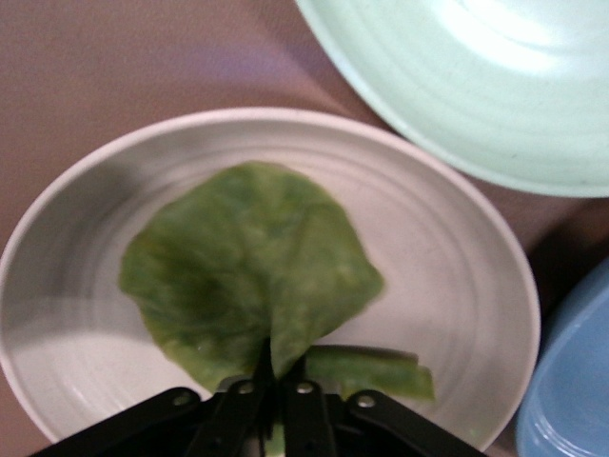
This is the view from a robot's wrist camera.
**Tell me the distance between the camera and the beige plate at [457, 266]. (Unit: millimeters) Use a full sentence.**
The distance from the camera to the beige plate at [457, 266] is 139 millimetres.

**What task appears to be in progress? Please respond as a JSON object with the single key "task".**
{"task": "using a gripper to pick up or place a thin green item at a plate"}

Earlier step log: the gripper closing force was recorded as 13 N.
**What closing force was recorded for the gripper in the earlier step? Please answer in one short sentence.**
The recorded closing force was 13 N.

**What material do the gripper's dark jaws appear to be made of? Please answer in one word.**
Metal

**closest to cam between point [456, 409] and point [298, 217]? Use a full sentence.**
From the camera's viewpoint, the closer of point [456, 409] and point [298, 217] is point [298, 217].

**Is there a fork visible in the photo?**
No, there is not.

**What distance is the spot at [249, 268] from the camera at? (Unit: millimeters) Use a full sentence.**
The spot at [249, 268] lies at roughly 137 millimetres from the camera.

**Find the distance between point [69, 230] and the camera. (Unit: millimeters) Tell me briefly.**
The camera is separated from point [69, 230] by 125 millimetres.

